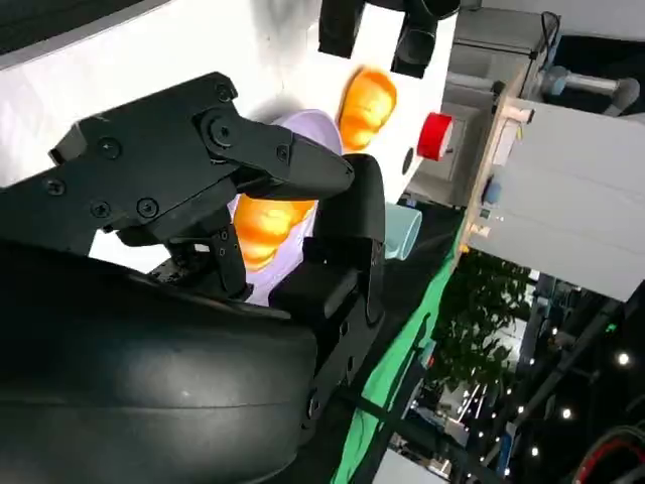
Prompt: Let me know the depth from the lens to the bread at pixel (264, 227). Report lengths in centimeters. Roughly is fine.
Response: Approx. 32 centimeters

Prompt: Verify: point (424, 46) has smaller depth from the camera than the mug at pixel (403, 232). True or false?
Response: True

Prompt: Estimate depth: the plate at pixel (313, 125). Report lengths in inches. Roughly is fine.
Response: Approx. 15 inches

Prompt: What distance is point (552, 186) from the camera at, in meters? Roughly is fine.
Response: Approx. 2.18 meters

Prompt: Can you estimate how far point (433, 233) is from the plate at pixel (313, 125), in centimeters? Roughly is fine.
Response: Approx. 85 centimeters

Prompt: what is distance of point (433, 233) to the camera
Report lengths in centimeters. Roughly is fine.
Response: Approx. 115 centimeters

